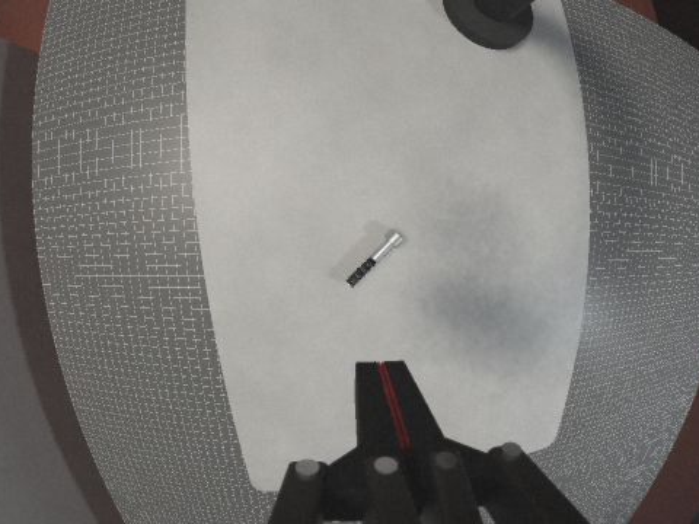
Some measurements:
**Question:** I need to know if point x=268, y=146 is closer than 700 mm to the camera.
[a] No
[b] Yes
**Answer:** b

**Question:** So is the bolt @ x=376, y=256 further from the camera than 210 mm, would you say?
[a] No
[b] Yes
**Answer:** b

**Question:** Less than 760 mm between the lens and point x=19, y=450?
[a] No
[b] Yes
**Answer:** b

